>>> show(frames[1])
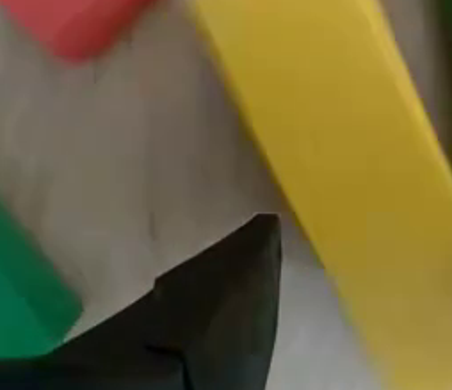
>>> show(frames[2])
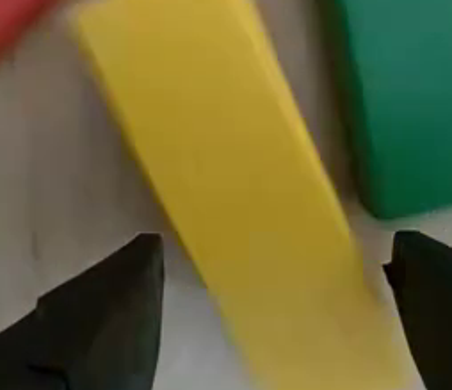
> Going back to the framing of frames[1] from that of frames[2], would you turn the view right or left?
Left
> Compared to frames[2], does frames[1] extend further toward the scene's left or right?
Left
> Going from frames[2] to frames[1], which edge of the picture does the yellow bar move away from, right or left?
Left
